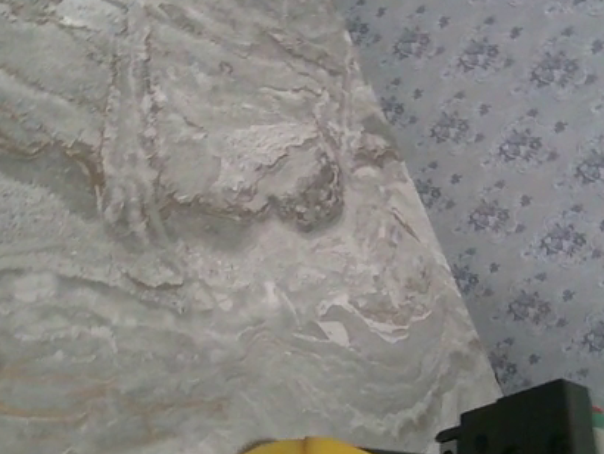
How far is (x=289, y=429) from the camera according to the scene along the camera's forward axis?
0.381 meters

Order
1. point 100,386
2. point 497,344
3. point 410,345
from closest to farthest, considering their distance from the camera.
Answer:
point 100,386 → point 410,345 → point 497,344

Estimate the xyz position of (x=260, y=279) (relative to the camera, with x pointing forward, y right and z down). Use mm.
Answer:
(416, -30, 38)

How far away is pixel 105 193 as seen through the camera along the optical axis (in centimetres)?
35.0

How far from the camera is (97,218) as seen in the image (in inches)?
13.35

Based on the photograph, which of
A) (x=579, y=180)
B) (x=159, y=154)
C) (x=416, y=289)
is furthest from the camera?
(x=579, y=180)

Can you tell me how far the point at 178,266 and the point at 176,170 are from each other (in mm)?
71

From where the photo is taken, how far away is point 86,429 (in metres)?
0.285

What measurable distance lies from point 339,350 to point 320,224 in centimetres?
10.9

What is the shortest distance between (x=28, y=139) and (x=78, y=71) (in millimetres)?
68

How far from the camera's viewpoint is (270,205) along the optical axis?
17.97 inches

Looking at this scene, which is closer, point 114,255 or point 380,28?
point 114,255

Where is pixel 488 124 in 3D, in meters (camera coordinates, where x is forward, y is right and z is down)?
(0.678, 0.216, -0.118)

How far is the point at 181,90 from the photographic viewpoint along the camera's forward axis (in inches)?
17.14

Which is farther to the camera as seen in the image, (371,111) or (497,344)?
(497,344)

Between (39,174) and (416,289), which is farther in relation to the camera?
(416,289)

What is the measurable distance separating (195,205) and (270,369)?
12.3 centimetres

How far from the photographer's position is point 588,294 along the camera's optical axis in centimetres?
63.0

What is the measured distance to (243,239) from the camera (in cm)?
42.1

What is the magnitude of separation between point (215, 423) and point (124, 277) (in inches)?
4.05

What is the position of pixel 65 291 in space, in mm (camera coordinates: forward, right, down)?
(307, -127, 35)

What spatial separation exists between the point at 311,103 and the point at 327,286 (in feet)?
0.618

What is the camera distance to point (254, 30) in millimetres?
538
